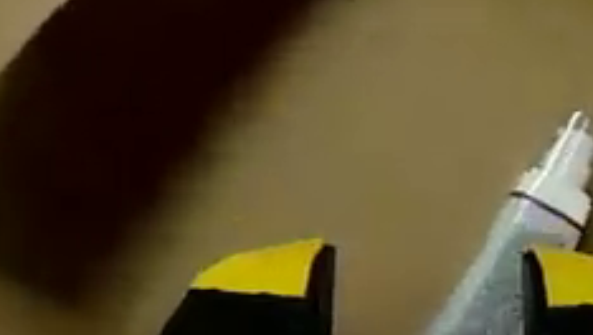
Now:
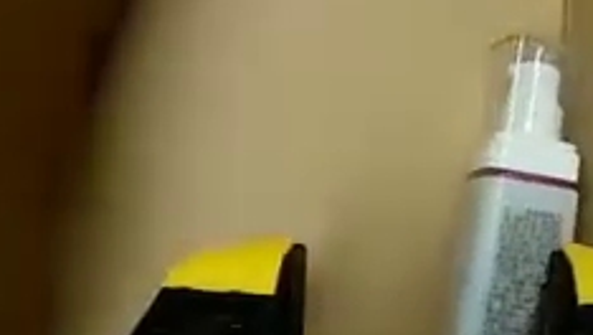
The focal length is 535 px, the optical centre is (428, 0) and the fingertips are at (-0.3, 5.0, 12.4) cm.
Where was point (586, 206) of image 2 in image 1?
[585, 244]
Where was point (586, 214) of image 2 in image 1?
[583, 248]
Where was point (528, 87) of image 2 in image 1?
[569, 147]
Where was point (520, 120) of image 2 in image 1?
[556, 168]
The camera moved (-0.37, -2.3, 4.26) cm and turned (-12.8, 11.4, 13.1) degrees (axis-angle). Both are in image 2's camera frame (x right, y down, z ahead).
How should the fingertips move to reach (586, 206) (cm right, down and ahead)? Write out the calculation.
Match in image 1: (585, 244)
Lens distortion: significant, but it mostly cancels in the depth
With the camera's turn undone = (585, 244) rotated by (12.8, -11.4, -13.1) degrees = (501, 79)
Disparity in y = 79 - 206 = -127 px
Pixels from centre = 79 - 0 = 79 px
Depth = (focal length · move down - pixels from centre · move ahead) / disparity = (535 · (-2.3) - 79 · 4.26) / (-127) = (-1230.5 - 336.54) / (-127) = -1567.04 / (-127) = 12.3 cm
Right of the camera ≈ 4.0 cm
Down from the camera ≈ 5.2 cm
From the fingertips = (right, down, depth) - fingertips = (4.0, 5.2, 12.3) - (-0.3, 5.0, 12.4) = (4.3, 0.2, -0.1) cm
Between the fingers? maybe
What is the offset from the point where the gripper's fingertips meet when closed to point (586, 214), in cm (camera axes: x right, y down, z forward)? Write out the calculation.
Match in image 1: (583, 248)
Lens distortion: significant, but it mostly cancels in the depth
With the camera's turn undone = (583, 248) rotated by (12.8, -11.4, -13.1) degrees = (500, 83)
Disparity in y = 83 - 214 = -131 px
Pixels from centre = 83 - 0 = 83 px
Depth = (focal length · move down - pixels from centre · move ahead) / disparity = (535 · (-2.3) - 83 · 4.26) / (-131) = (-1230.5 - 353.58) / (-131) = -1584.08 / (-131) = 12.1 cm
Right of the camera ≈ 3.9 cm
Down from the camera ≈ 5.3 cm
From the fingertips = (right, down, depth) - fingertips = (3.9, 5.3, 12.1) - (-0.3, 5.0, 12.4) = (4.2, 0.3, -0.3) cm
Between the fingers? maybe
